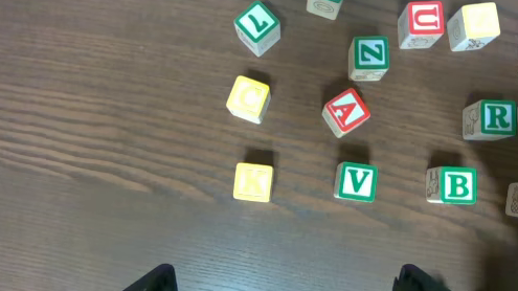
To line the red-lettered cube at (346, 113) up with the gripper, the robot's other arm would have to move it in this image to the left.
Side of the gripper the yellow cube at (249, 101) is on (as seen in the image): left
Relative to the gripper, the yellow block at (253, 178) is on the left.
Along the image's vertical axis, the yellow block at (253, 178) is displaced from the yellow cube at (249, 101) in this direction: down.
